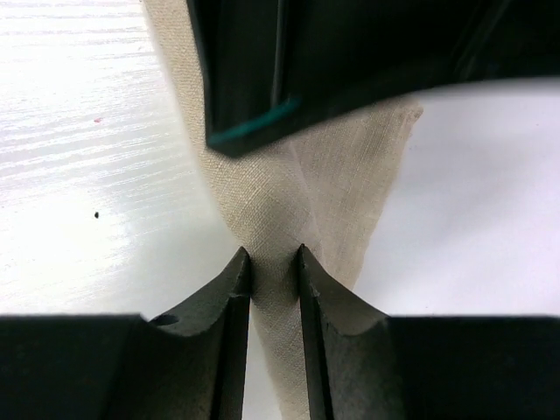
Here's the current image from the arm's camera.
| estimated depth of the surface at (434, 189) | 20.4 centimetres. |
| estimated depth of the surface at (531, 176) | 23.2 centimetres. |
| estimated depth of the surface at (26, 38) | 12.7 centimetres. |
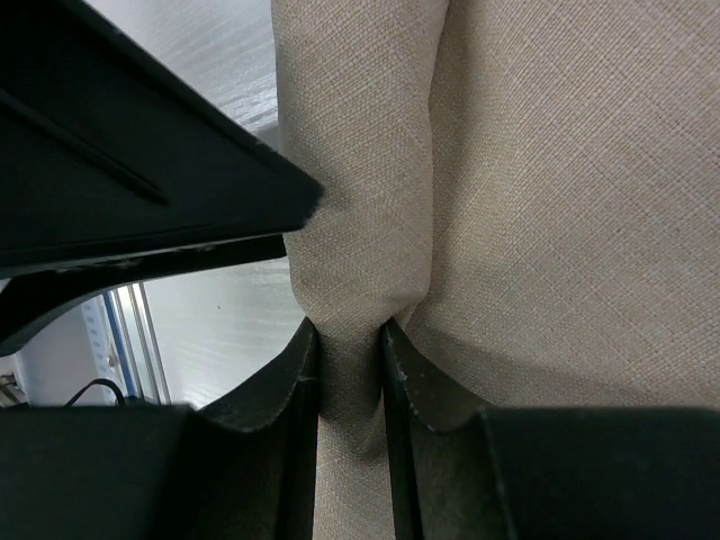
| estimated depth of the surface at (376, 186) | 11.8 centimetres. |
| estimated depth of the surface at (672, 396) | 10.1 centimetres. |
| estimated depth of the surface at (568, 189) | 10.6 centimetres. |
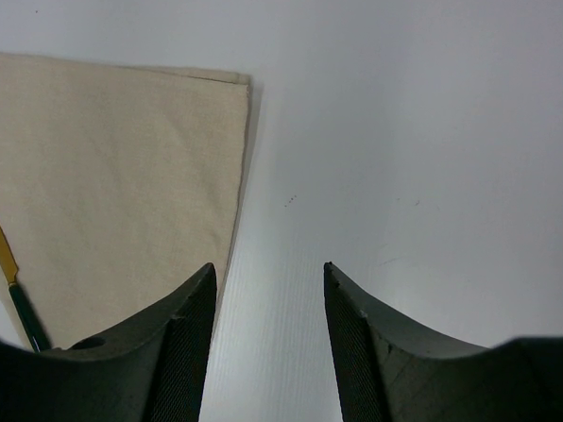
| estimated depth of the surface at (328, 75) | 32.6 centimetres. |
| estimated depth of the surface at (97, 191) | 36.5 centimetres. |
| estimated depth of the surface at (76, 62) | 37.8 centimetres. |
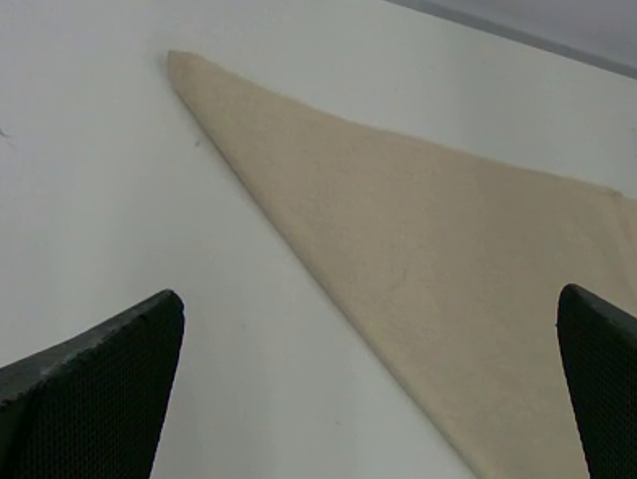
| estimated depth of the surface at (445, 8) | 66.7 centimetres. |
| estimated depth of the surface at (238, 137) | 50.6 centimetres. |
| estimated depth of the surface at (166, 367) | 14.3 centimetres. |
